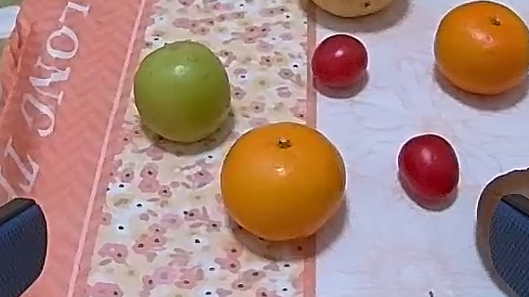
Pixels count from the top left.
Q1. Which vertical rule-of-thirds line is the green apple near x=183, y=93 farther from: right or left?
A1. right

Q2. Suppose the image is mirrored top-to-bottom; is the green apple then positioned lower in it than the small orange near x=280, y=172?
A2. yes

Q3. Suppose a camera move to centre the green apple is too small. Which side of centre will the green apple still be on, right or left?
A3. left

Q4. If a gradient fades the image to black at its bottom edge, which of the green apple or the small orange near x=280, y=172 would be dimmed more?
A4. the small orange

